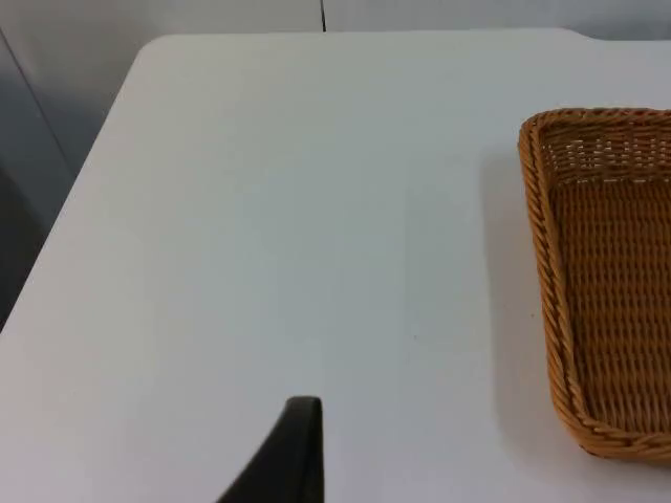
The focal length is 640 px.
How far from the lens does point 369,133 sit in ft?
2.03

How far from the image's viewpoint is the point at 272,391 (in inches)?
17.52

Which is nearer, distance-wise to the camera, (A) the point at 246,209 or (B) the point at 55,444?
(B) the point at 55,444

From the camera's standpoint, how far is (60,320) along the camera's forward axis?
49.4 centimetres

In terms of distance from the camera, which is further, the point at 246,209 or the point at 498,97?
the point at 498,97

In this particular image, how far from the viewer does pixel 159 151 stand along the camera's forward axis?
619 millimetres

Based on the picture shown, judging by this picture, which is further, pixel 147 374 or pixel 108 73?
pixel 108 73

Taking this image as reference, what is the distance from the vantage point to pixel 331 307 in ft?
1.60

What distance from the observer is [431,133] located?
2.010 ft

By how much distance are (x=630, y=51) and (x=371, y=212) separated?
354 mm

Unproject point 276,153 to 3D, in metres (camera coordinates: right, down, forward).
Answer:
(-0.060, -0.104, 0.606)

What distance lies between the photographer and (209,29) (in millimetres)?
768

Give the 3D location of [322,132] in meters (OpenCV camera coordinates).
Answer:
(-0.017, -0.127, 0.623)

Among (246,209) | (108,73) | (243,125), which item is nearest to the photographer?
(246,209)

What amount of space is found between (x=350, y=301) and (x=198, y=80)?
13.51 inches

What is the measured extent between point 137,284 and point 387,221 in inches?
8.23

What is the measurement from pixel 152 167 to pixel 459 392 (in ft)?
1.16

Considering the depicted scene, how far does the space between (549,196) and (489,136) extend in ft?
0.33

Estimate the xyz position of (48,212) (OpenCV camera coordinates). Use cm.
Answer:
(-46.6, -8.3, 103.9)

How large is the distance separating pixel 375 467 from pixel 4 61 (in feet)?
2.38

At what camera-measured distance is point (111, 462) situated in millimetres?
419

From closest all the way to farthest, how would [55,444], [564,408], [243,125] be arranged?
[564,408] < [55,444] < [243,125]

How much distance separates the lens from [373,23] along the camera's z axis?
0.75 m
